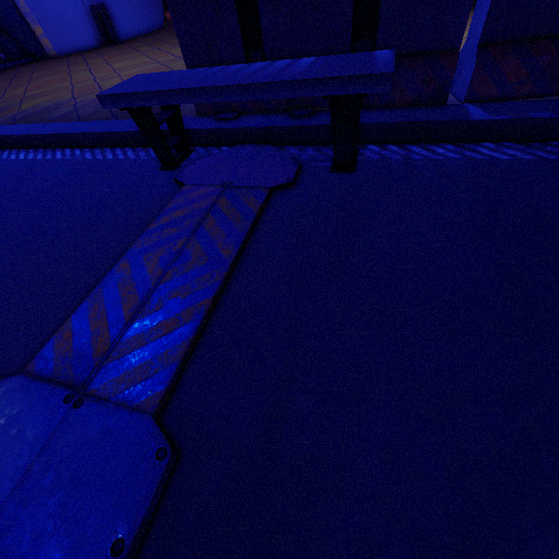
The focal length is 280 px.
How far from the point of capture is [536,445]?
3.02ft

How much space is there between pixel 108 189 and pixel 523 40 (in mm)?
3647

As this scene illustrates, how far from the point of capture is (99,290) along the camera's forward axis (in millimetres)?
1633

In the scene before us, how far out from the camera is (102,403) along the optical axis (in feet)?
3.84

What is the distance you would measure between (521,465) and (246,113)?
3336 mm

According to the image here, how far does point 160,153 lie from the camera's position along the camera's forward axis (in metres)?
2.55

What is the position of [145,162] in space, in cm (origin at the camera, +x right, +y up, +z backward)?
(-136, 119, -284)

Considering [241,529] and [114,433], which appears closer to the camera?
[241,529]

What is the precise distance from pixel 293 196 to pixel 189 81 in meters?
1.16

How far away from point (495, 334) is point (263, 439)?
105 centimetres

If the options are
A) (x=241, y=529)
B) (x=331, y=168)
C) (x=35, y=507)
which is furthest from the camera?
(x=331, y=168)

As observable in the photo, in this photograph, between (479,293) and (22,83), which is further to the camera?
(22,83)

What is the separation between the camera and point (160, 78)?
7.54 ft

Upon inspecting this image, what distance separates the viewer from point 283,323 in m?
1.35

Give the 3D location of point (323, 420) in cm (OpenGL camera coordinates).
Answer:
(17, -53, -105)

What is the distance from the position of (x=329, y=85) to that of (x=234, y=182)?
3.14ft

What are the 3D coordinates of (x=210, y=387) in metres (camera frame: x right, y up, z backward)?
(-0.29, -0.46, -1.19)

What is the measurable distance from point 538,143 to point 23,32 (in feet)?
42.5

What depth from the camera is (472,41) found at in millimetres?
2311

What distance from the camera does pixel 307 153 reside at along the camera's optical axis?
8.25 feet

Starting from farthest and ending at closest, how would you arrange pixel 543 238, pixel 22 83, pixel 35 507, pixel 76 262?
1. pixel 22 83
2. pixel 76 262
3. pixel 543 238
4. pixel 35 507

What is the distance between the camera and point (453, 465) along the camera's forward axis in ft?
2.99
